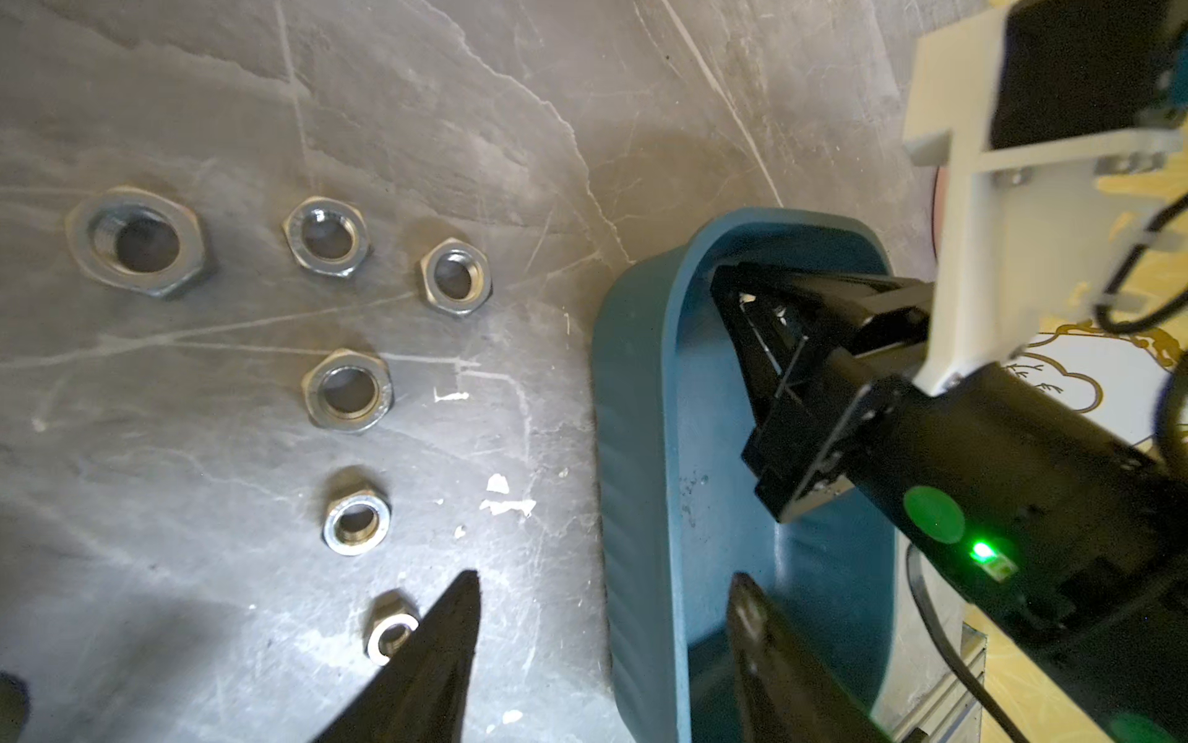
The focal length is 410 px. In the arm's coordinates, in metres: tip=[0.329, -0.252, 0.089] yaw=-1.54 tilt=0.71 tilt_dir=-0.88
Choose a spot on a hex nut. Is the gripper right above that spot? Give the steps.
Hex nut: pixel (356, 537)
Going straight down, the gripper lands at: (478, 486)
Gap right in the image: about -0.042 m
Gap up in the image: about -0.008 m
Image right, in the arm's axes = (cos(yaw), sin(yaw)) = (cos(-1.54), sin(-1.54)) = (0.031, -1.000)
Image up, in the arm's axes = (-sin(yaw), cos(yaw)) = (1.000, 0.031)
Move = gap right * image right + gap up * image up = -0.042 * (0.031, -1.000) + (-0.008) * (1.000, 0.031) = (-0.009, 0.042) m
New position = tip + move = (0.329, -0.252) + (-0.009, 0.042) = (0.320, -0.210) m
Distance to move = sqrt((-0.009)^2 + 0.042^2) = 0.043 m
Lined up (within 0.02 m)? 0.043 >= 0.02, so no
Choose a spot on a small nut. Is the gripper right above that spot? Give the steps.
Small nut: pixel (328, 238)
Going straight down, the gripper lands at: (478, 486)
Gap right in the image: about -0.047 m
Gap up in the image: about 0.085 m
Image right, in the arm's axes = (cos(yaw), sin(yaw)) = (cos(-1.54), sin(-1.54)) = (0.031, -1.000)
Image up, in the arm's axes = (-sin(yaw), cos(yaw)) = (1.000, 0.031)
Move = gap right * image right + gap up * image up = -0.047 * (0.031, -1.000) + 0.085 * (1.000, 0.031) = (0.084, 0.050) m
New position = tip + move = (0.329, -0.252) + (0.084, 0.050) = (0.413, -0.202) m
Distance to move = sqrt(0.084^2 + 0.050^2) = 0.098 m
Lined up (within 0.02 m)? 0.098 >= 0.02, so no
